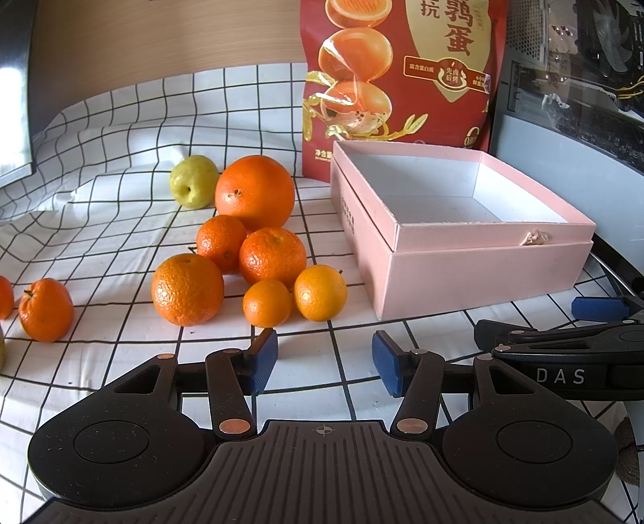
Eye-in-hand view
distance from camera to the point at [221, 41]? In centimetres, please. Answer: About 31.9cm.
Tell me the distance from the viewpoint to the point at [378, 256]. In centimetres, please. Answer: The point at [378, 256] sits about 17.6cm away.
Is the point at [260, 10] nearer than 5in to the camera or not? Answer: No.
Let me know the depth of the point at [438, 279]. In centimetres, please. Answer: The camera is 17.4cm from the point at [438, 279].
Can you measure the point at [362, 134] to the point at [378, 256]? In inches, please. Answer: About 8.4in apart.
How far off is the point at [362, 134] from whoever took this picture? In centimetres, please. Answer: That's 32.8cm.
